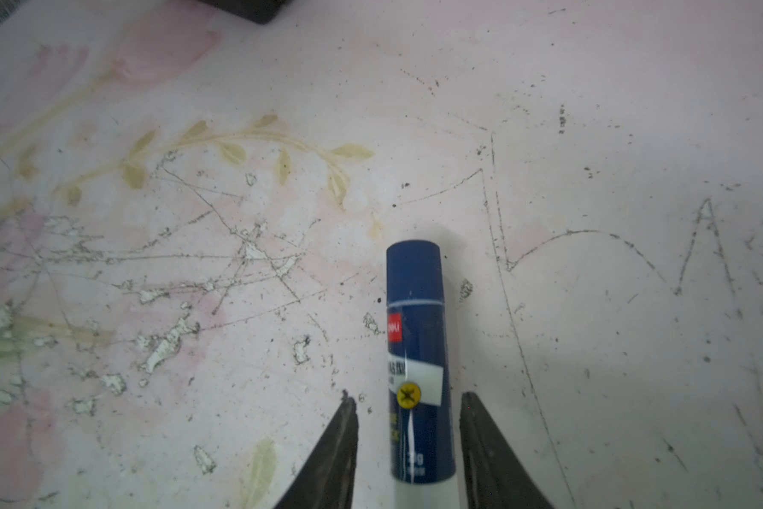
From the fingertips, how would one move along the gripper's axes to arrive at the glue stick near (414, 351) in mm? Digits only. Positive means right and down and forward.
2, -4, 21
